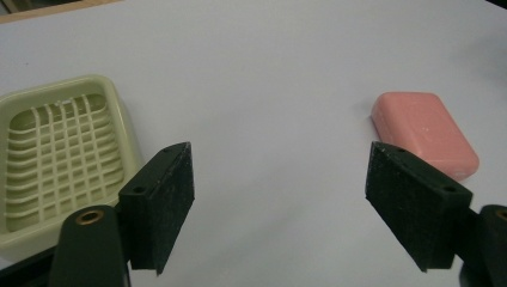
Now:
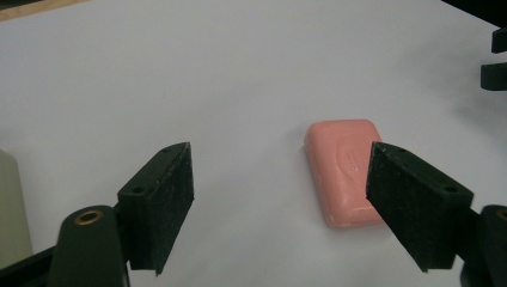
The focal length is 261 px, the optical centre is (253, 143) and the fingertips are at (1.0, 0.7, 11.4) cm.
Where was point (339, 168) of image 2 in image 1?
[411, 128]
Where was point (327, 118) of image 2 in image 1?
[395, 90]
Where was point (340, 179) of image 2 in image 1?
[413, 136]
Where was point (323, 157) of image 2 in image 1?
[395, 119]
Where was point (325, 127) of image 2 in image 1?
[395, 96]
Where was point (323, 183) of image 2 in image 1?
[395, 141]
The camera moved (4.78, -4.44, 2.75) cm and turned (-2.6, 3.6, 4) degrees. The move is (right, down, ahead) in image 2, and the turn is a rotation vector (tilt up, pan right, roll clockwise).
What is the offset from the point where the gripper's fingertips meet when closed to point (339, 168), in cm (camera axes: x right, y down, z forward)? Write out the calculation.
Same point in image 1: (411, 128)
Lens distortion: small
Without the rotation = (411, 128) rotated by (2.6, -3.6, -4) degrees = (388, 107)
Disparity in y = 107 - 168 = -61 px
Pixels from centre = 107 - 143 = -36 px
Depth = (focal length * move down - pixels from centre * move ahead) / disparity = (261 * (-4.44) - (-36) * 2.75) / (-61) = (-1158.84 - (-99)) / (-61) = -1059.84 / (-61) = 17.4 cm
Right of the camera = (x - centre x) * depth / focal length = (339 - 253) * 17.4 / 261 = 5.7 cm
Down from the camera = (y - centre y) * depth / focal length = (168 - 143) * 17.4 / 261 = 1.7 cm
Offset = (right, down, depth) - fingertips = (5.7, 1.7, 17.4) - (1.0, 0.7, 11.4) = (4.7, 1.0, 6.0) cm
Between the fingers? no
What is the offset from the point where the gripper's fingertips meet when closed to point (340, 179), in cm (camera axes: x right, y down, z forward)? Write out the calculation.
Same point in image 1: (413, 136)
Lens distortion: small
Without the rotation = (413, 136) rotated by (2.6, -3.6, -4) degrees = (390, 114)
Disparity in y = 114 - 179 = -65 px
Pixels from centre = 114 - 143 = -29 px
Depth = (focal length * move down - pixels from centre * move ahead) / disparity = (261 * (-4.44) - (-29) * 2.75) / (-65) = (-1158.84 - (-79.75)) / (-65) = -1079.09 / (-65) = 16.6 cm
Right of the camera = (x - centre x) * depth / focal length = (340 - 253) * 16.6 / 261 = 5.5 cm
Down from the camera = (y - centre y) * depth / focal length = (179 - 143) * 16.6 / 261 = 2.3 cm
Offset = (right, down, depth) - fingertips = (5.5, 2.3, 16.6) - (1.0, 0.7, 11.4) = (4.5, 1.6, 5.2) cm
Between the fingers? no
